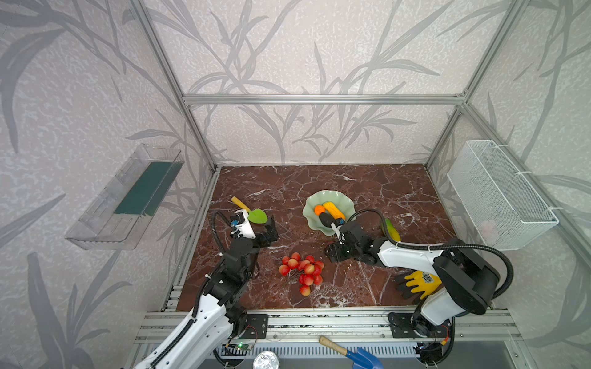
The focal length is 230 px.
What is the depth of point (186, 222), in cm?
103.6
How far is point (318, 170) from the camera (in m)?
1.22
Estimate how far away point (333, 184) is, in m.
1.16
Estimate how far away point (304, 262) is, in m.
0.84
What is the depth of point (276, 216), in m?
1.04
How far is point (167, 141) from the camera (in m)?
0.90
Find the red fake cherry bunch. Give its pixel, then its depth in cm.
(307, 272), 78.3 cm
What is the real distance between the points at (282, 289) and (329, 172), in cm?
61.8
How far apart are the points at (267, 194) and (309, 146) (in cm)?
33.0
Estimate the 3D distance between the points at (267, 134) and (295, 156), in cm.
19.4
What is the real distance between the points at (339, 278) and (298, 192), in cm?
44.7
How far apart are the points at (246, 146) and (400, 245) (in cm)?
89.9
